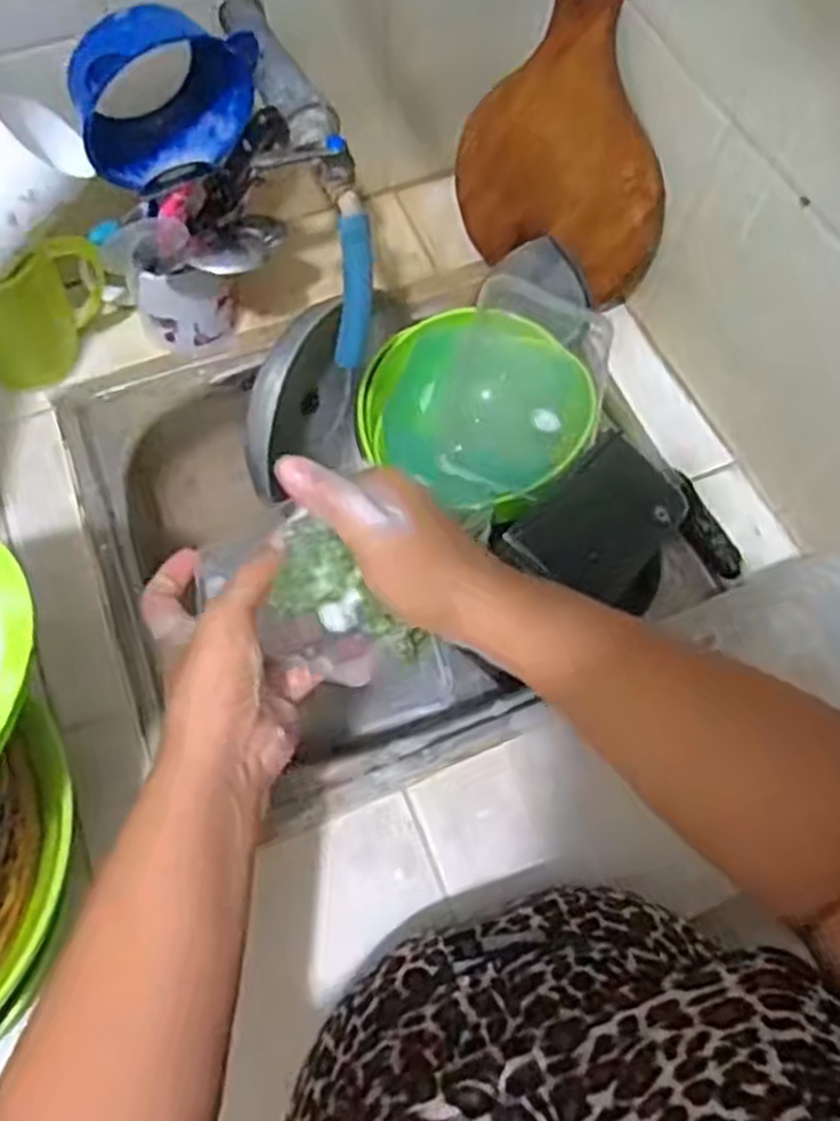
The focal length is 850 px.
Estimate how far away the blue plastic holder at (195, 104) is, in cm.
56.0
